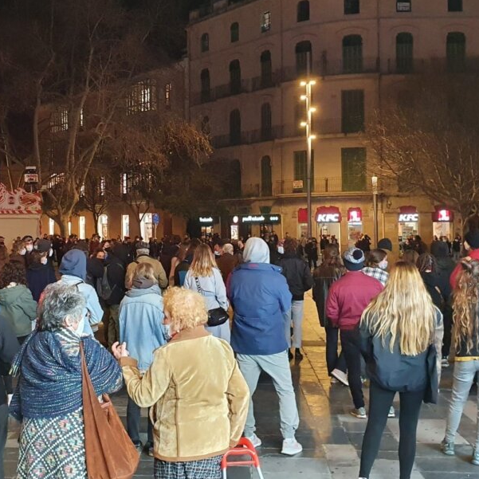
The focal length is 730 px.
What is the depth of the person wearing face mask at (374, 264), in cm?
718.0
